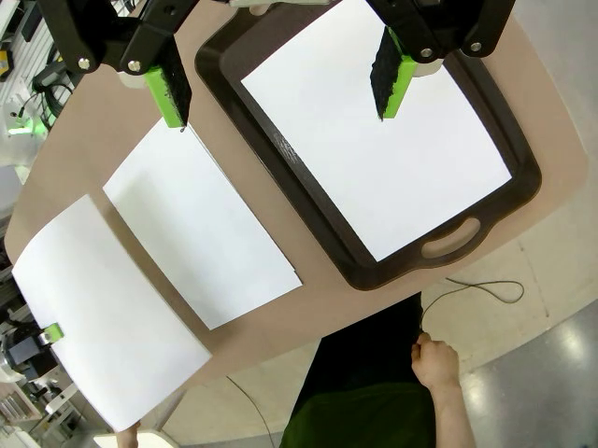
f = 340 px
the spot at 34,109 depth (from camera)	68 cm
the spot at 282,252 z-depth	48 cm
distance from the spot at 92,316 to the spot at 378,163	44 cm
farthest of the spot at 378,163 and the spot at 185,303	the spot at 185,303
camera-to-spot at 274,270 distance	49 cm
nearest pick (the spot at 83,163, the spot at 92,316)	the spot at 92,316
